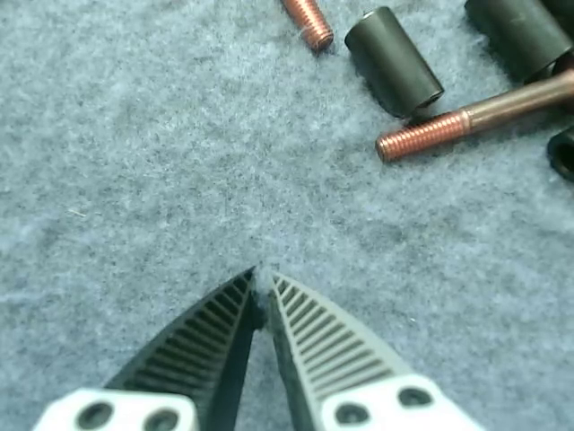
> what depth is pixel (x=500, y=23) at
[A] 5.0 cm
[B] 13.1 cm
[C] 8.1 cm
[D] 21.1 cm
B
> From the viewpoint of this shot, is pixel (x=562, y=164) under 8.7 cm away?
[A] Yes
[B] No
B
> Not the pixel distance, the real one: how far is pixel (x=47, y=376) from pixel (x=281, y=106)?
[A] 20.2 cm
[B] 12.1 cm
B
